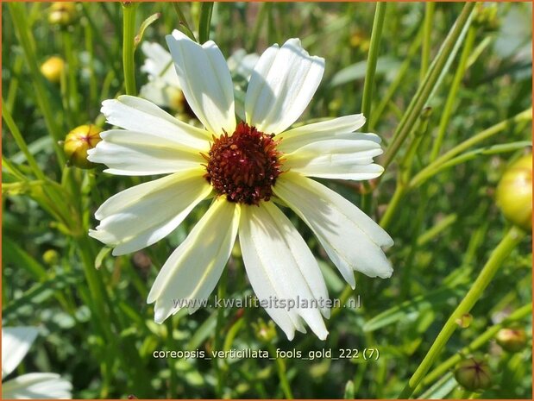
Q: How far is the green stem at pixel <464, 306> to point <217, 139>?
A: 4 cm
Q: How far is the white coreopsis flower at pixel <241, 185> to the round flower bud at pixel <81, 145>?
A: 3 cm
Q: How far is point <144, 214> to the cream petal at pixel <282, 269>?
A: 2 cm
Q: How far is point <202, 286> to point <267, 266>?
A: 1 cm
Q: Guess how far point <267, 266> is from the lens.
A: 14 cm
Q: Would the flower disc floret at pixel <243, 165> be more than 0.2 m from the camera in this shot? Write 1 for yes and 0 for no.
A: 0
